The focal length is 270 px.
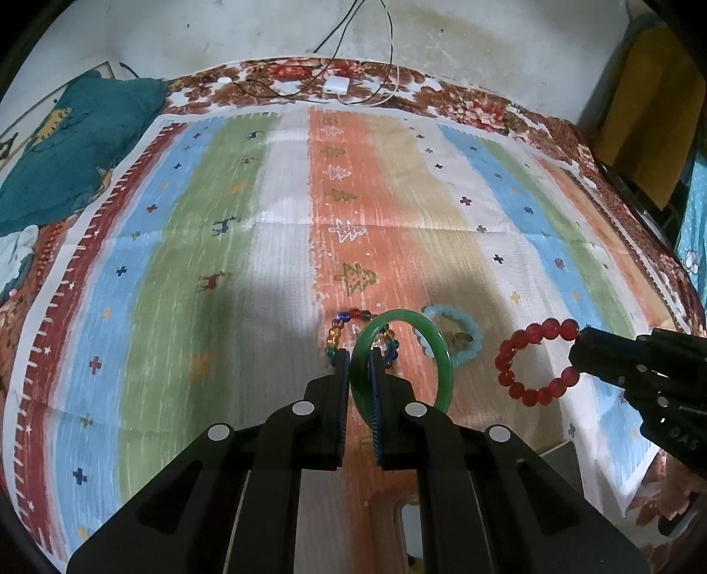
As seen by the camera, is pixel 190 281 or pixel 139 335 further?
pixel 190 281

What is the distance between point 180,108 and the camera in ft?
1.568

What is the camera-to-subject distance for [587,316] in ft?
0.975

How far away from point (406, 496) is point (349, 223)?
0.935 feet

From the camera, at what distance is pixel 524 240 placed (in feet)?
1.172

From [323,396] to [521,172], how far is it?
67.5 cm

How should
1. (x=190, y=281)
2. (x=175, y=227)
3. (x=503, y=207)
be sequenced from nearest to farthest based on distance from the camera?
(x=190, y=281) < (x=175, y=227) < (x=503, y=207)

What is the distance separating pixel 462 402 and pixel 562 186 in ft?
2.359

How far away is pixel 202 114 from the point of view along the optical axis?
0.477 meters

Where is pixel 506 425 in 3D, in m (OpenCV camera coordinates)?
(0.136, 0.122, 0.200)

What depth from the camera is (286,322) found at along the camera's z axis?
230 mm

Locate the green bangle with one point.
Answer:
(442,366)

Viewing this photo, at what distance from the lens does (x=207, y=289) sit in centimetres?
23.3

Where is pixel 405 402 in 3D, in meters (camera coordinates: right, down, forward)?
(0.016, 0.037, 0.085)

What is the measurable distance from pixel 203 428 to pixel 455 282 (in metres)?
0.280

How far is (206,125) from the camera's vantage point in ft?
1.445

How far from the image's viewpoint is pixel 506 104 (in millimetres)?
764

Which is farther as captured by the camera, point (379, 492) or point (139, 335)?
point (139, 335)
